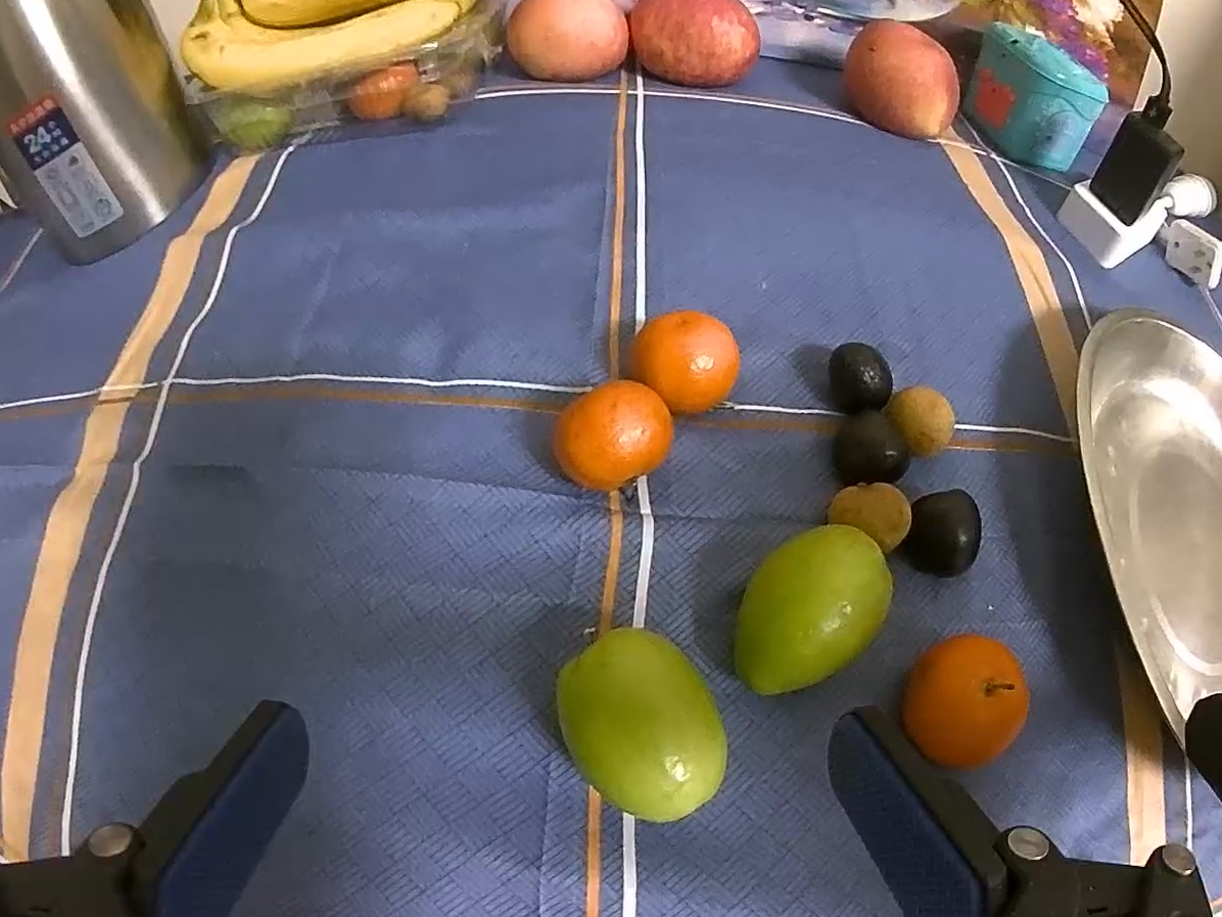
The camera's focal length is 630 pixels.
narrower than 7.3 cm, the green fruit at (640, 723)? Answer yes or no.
Yes.

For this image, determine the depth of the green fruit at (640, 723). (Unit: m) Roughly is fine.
0.14 m.

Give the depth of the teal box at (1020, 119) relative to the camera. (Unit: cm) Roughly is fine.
26 cm.

